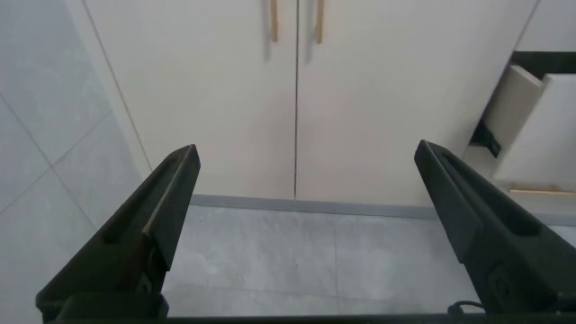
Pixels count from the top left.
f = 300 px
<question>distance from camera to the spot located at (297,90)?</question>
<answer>65.0 cm.</answer>
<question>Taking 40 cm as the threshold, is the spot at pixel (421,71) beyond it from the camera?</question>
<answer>Yes.</answer>
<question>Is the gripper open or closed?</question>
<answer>Open</answer>
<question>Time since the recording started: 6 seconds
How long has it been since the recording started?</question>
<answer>It has been 6 seconds since the recording started.</answer>
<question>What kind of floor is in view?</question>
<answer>The floor is covered in grey tiles.</answer>
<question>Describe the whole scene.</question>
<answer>Two dark gripper fingers reach in from the lower corners in front of a pair of pale cabinet doors with vertical handles. The floor is grey tile, and there is a similar grey tiled surface on the left. On the right, a pale drawer is pulled out, showing a dark gap behind it.</answer>
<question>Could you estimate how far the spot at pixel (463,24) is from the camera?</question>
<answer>53.6 cm.</answer>
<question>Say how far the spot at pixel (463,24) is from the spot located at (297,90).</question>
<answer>33.9 cm.</answer>
